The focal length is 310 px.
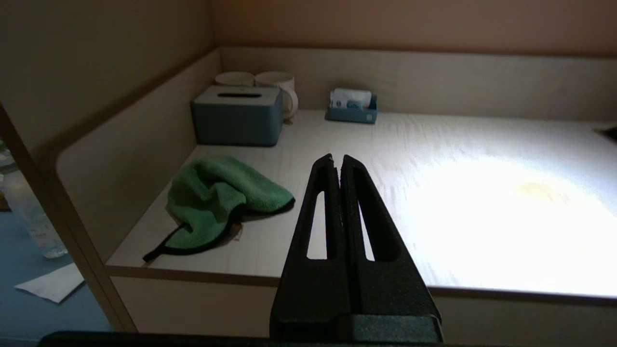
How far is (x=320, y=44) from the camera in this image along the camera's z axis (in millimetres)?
736

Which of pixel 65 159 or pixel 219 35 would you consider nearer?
pixel 65 159

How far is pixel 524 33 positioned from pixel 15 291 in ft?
3.93

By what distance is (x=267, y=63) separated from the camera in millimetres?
750

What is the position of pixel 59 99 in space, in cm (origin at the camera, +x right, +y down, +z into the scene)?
(-25.8, -8.1, 31.8)

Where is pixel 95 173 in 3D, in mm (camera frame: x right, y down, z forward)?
(-245, -5, 354)

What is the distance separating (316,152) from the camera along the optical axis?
24.52 inches

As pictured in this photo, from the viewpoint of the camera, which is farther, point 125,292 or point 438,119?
point 438,119

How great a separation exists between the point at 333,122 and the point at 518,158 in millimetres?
397

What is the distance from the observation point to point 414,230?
44.3 cm

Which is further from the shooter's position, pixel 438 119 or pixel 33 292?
pixel 438 119

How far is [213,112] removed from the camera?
59.5 centimetres

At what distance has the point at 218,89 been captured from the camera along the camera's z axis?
653 mm

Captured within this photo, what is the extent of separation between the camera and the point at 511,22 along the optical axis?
68.5cm

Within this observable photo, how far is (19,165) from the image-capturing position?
0.29 meters

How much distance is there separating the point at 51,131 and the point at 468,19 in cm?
78.0

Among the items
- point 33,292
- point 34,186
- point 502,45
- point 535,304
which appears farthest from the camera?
point 502,45

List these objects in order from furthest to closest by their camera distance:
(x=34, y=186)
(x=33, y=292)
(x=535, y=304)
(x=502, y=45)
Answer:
(x=502, y=45) → (x=33, y=292) → (x=535, y=304) → (x=34, y=186)

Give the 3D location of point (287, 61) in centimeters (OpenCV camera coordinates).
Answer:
(-5.3, -27.8, 74.4)

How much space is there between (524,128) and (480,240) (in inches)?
18.21

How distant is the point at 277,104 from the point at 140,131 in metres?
0.27

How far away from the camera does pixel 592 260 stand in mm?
407

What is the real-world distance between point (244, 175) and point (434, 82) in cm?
54.2
